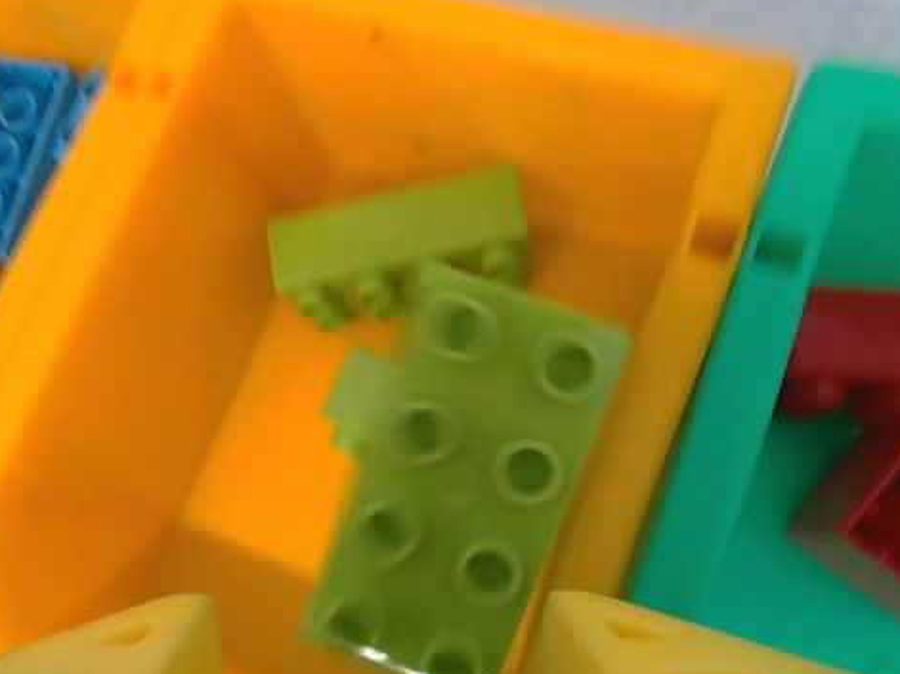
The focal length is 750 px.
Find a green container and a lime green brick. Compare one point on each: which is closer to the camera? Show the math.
Green container: pixel (874, 203), depth ~ 13.4 cm
Lime green brick: pixel (478, 438), depth ~ 11.3 cm
Compare the depths: 11.3 < 13.4
Closer to the camera: lime green brick
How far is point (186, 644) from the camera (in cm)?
7.8
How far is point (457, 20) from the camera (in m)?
0.143
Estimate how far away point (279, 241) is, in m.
0.190
